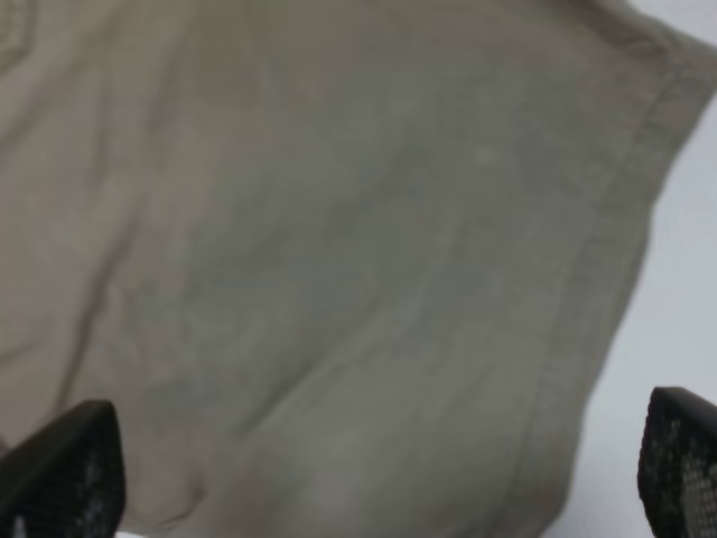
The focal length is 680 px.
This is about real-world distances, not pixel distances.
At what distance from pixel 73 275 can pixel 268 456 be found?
0.088 meters

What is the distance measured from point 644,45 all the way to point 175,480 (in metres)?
0.231

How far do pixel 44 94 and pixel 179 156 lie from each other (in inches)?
1.76

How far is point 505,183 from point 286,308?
97mm

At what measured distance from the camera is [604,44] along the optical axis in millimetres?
261

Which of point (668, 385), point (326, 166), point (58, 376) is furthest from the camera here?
point (668, 385)

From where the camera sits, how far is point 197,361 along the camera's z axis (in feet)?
0.760

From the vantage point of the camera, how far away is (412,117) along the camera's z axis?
25.3 centimetres

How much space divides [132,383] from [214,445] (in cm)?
3.5

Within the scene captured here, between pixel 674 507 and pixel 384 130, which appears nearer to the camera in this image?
pixel 674 507

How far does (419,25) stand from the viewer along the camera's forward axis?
249 mm

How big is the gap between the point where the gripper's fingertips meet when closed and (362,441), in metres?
0.129

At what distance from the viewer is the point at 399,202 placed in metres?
0.254

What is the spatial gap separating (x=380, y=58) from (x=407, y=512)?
162 millimetres

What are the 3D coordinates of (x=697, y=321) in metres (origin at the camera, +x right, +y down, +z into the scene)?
(0.150, 0.023, 0.307)

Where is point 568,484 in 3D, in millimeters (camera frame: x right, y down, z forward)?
(85, 88, 283)

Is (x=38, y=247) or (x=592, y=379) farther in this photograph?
(x=592, y=379)

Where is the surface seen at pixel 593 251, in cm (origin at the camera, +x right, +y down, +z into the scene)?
(9.2, -0.7, 27.1)

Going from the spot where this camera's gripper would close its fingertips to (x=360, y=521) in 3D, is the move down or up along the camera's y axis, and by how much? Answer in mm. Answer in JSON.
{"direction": "down", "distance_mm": 57}

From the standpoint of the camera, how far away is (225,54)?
0.233 metres

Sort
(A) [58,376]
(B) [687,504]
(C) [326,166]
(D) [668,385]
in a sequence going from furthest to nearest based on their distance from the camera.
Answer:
(D) [668,385]
(C) [326,166]
(A) [58,376]
(B) [687,504]

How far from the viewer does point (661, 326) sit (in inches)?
11.90

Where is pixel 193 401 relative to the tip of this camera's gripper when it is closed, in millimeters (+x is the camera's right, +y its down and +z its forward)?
(-59, 15, 111)

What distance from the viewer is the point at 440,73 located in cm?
25.3

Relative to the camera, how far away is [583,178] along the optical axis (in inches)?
10.55

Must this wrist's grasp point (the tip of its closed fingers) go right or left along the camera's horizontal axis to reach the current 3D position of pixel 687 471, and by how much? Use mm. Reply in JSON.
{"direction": "right", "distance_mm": 49}
